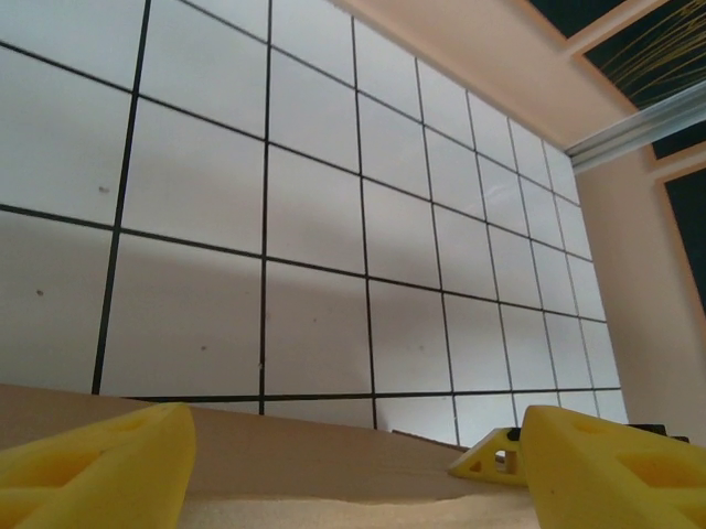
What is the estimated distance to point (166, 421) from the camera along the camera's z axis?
0.266 ft

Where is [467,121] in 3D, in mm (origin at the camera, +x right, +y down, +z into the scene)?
(153, -191, 572)

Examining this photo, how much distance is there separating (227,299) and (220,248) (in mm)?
36

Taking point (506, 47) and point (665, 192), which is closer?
point (506, 47)

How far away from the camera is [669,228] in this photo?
69.5 centimetres

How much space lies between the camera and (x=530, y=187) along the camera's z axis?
0.637 meters

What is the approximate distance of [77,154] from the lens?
261 mm

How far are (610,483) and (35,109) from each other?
318 mm

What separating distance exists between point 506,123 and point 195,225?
520 mm

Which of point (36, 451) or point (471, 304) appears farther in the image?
point (471, 304)

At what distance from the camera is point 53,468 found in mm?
71

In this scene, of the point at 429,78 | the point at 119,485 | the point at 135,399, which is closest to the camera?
the point at 119,485

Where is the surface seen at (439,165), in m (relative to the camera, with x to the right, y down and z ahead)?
(0.102, -0.117, 0.503)

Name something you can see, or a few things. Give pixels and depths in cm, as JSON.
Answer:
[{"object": "pale wall", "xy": [517, 76], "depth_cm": 63.1}]

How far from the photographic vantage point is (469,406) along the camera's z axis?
0.421 meters

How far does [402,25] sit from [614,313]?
55.7cm

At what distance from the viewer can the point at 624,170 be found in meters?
0.762

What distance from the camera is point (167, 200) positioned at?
288 millimetres
